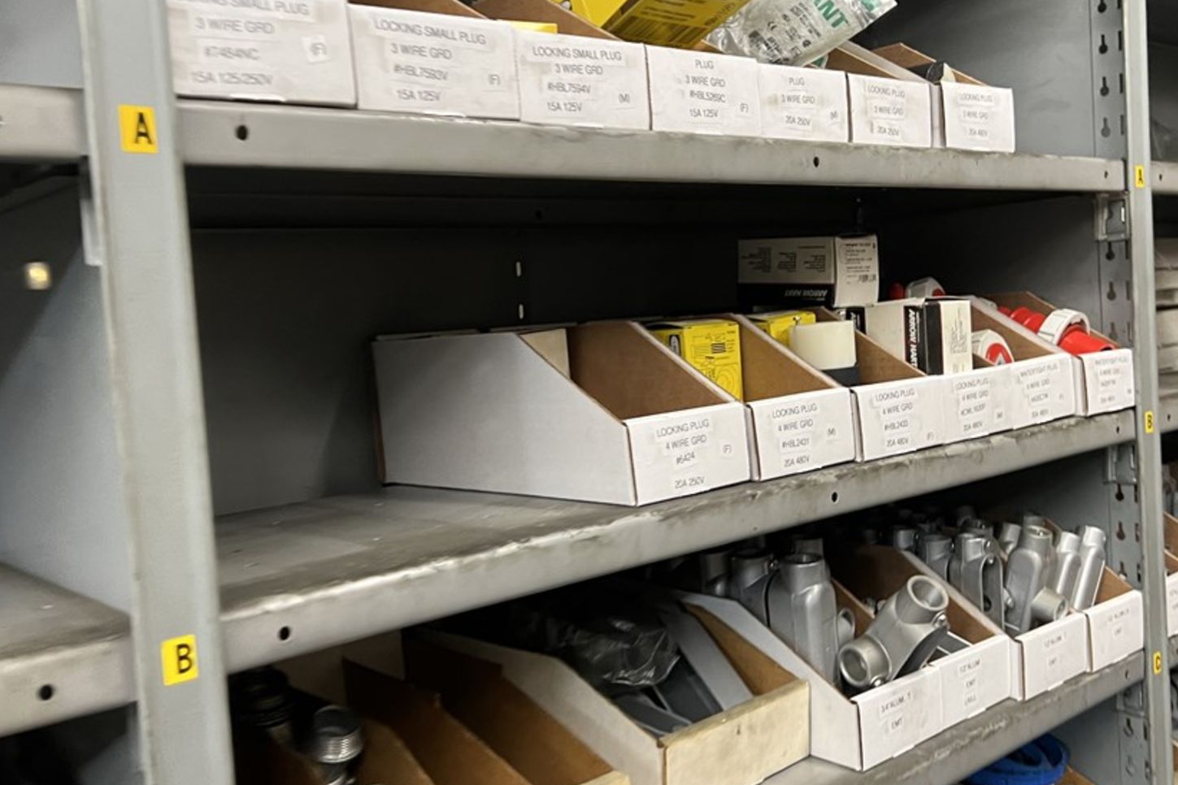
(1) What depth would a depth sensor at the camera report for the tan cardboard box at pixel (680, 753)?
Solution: 99.2 cm
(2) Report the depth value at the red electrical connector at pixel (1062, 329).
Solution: 129.5 cm
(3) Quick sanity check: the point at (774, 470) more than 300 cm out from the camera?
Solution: no
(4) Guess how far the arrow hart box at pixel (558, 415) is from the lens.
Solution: 97.6 cm
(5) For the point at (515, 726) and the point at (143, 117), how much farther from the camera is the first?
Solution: 31.0 cm
